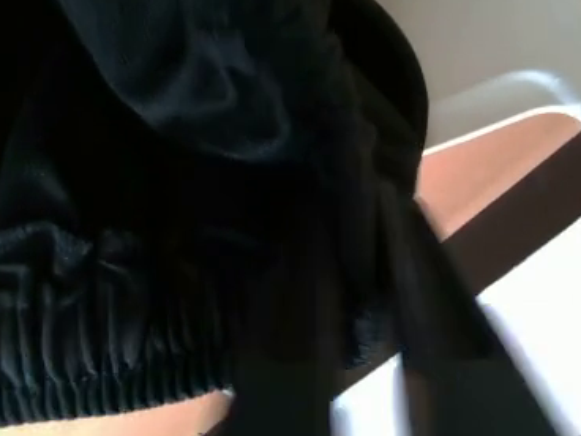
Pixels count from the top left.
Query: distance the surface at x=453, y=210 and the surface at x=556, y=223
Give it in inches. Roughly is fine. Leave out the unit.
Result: 5
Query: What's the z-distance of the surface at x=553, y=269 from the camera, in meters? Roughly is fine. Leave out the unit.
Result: 0.54
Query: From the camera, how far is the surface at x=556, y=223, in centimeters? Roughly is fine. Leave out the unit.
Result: 55
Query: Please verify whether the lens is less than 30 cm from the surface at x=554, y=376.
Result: no
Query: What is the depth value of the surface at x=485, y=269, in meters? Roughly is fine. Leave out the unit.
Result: 0.59
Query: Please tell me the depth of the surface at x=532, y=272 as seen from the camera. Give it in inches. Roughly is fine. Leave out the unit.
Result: 22
